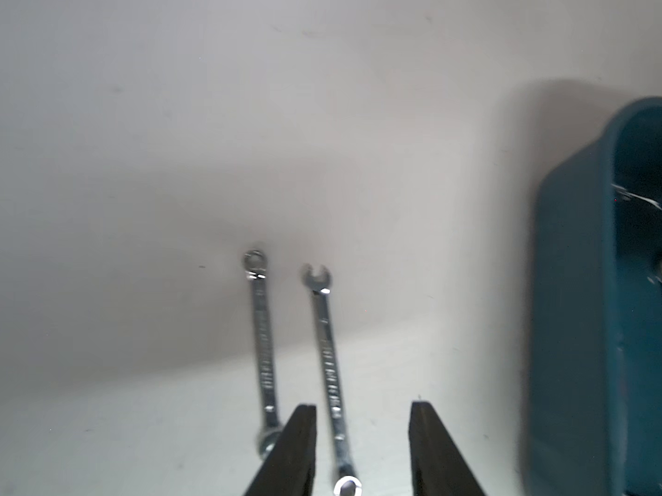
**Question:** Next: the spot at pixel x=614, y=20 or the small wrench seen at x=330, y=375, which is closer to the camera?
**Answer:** The closer one is the small wrench seen at x=330, y=375.

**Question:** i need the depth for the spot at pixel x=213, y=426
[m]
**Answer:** Roughly 0.160 meters.

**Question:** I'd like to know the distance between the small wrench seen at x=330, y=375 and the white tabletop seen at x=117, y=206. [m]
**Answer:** My estimate is 0.137 meters.

